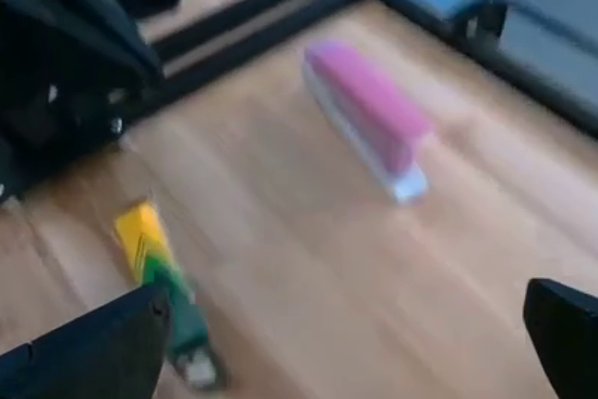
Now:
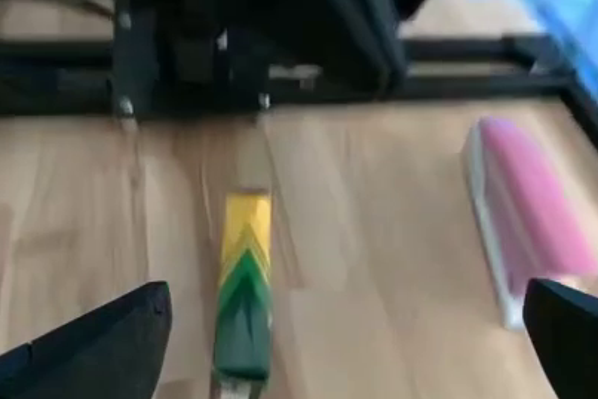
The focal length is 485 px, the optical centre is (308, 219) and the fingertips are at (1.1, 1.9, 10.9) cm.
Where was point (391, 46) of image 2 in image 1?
[141, 51]
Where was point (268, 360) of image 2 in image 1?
[204, 326]
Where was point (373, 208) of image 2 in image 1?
[255, 168]
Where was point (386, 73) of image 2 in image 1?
[146, 74]
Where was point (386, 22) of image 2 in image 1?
[127, 33]
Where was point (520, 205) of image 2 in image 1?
[359, 105]
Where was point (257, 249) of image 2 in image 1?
[157, 248]
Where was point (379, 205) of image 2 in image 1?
[257, 162]
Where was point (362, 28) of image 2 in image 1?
[112, 47]
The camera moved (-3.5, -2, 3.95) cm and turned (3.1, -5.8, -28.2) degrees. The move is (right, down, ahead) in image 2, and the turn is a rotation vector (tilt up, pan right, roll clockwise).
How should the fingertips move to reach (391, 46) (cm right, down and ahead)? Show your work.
In image 1: (141, 51)
Lens distortion: small
Without the rotation = (141, 51) rotated by (-3.1, 5.8, 28.2) degrees = (283, 37)
Disparity in x = 283 - 391 = -108 px
Pixels from centre = 283 - 308 = -25 px
Depth = (focal length * move right - pixels from centre * move ahead) / disparity = (485 * (-3.5) - (-25) * 3.95) / (-108) = (-1697.5 - (-98.75)) / (-108) = -1598.75 / (-108) = 14.8 cm
Right of the camera = (x - centre x) * depth / focal length = (391 - 308) * 14.8 / 485 = 2.5 cm
Down from the camera = (y - centre y) * depth / focal length = (46 - 219) * 14.8 / 485 = -5.3 cm
Offset = (right, down, depth) - fingertips = (2.5, -5.3, 14.8) - (1.1, 1.9, 10.9) = (1.4, -7.2, 3.9) cm
Would the fingertips close on that exact spot? no
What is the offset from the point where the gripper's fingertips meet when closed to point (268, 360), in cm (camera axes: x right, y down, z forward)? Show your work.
In image 1: (204, 326)
Lens distortion: small
Without the rotation = (204, 326) rotated by (-3.1, 5.8, 28.2) degrees = (208, 300)
Disparity in x = 208 - 268 = -60 px
Pixels from centre = 208 - 308 = -100 px
Depth = (focal length * move right - pixels from centre * move ahead) / disparity = (485 * (-3.5) - (-100) * 3.95) / (-60) = (-1697.5 - (-395)) / (-60) = -1302.5 / (-60) = 21.7 cm
Right of the camera = (x - centre x) * depth / focal length = (268 - 308) * 21.7 / 485 = -1.8 cm
Down from the camera = (y - centre y) * depth / focal length = (360 - 219) * 21.7 / 485 = 6.3 cm
Offset = (right, down, depth) - fingertips = (-1.8, 6.3, 21.7) - (1.1, 1.9, 10.9) = (-2.9, 4.4, 10.8) cm
Would the fingertips close on that exact spot? no
